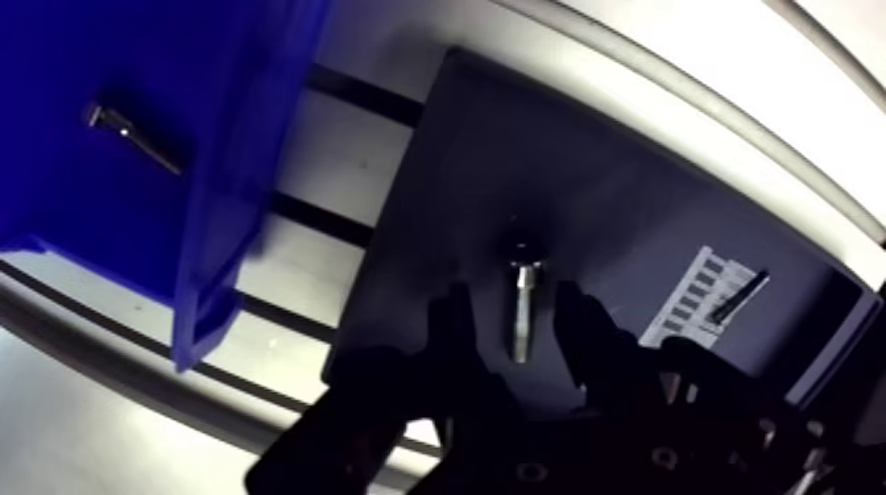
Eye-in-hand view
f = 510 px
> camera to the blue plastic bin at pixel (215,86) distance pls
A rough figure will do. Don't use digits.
Nine centimetres.
